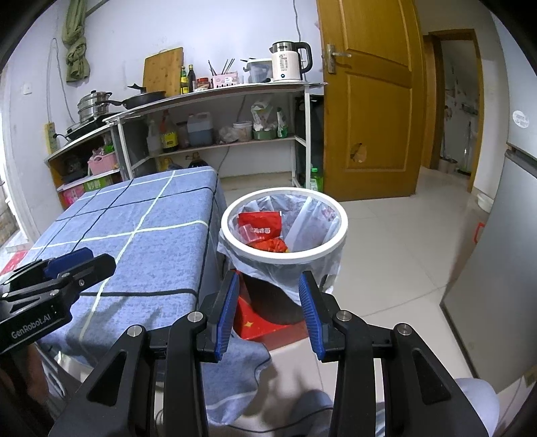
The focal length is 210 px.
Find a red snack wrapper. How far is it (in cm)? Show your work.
Location: (265, 223)
Opposite edges: (243, 229), (281, 227)
Apparent size = √((281 − 243)² + (229 − 227)²) = 38 px
True size ≈ 8.0 cm
Depth = focal length × true size / apparent size = 210 × 8.0 / 38 = 44.2 cm
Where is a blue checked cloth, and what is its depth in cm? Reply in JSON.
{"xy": [159, 223], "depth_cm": 35.4}
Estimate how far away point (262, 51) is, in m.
1.024
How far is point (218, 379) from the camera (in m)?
0.197
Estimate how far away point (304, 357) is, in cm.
50.6
